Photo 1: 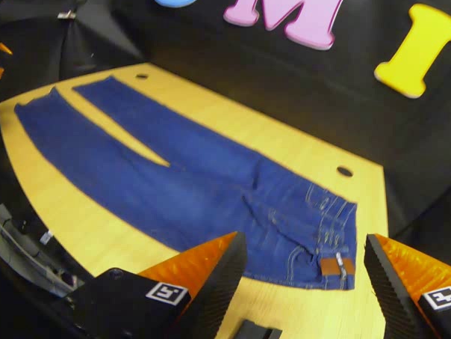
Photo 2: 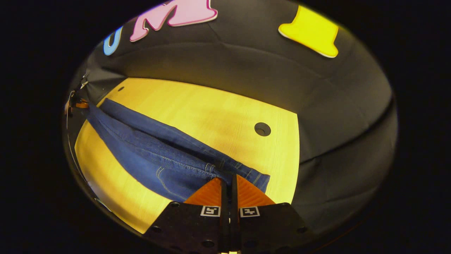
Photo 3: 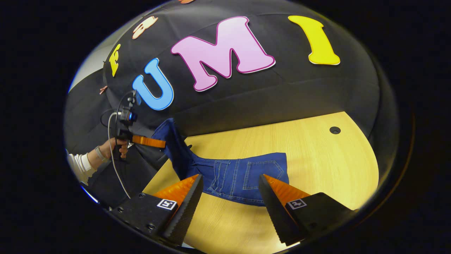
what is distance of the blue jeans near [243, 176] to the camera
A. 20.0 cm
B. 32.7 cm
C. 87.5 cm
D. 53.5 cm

B

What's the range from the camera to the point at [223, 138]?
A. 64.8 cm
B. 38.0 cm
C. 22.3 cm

A

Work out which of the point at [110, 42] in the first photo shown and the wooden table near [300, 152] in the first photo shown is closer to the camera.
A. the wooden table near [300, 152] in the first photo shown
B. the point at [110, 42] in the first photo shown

A

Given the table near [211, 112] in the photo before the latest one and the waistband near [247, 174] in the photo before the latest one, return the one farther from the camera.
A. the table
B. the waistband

A

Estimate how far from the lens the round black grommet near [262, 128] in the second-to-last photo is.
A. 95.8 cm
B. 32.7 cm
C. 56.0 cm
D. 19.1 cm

B

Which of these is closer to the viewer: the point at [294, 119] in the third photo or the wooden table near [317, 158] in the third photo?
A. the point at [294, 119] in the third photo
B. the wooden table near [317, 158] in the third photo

B

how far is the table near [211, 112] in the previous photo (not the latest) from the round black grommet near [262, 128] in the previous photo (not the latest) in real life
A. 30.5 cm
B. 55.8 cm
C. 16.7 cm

C

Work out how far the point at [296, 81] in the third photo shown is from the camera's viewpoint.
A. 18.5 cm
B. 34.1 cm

B

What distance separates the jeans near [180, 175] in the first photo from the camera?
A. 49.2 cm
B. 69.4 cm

A

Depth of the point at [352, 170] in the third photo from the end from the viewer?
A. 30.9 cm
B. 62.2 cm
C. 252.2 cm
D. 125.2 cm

B

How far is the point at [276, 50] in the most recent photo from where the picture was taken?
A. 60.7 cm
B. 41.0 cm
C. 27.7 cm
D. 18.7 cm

C

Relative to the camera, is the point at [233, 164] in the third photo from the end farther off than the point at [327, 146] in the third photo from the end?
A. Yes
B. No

B

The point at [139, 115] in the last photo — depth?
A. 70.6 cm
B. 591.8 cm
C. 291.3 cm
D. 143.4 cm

A

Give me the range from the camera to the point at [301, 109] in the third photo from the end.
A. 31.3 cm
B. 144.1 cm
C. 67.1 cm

C

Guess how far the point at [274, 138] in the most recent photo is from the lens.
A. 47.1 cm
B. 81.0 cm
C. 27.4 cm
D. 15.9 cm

A

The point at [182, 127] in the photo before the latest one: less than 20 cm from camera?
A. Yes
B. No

B

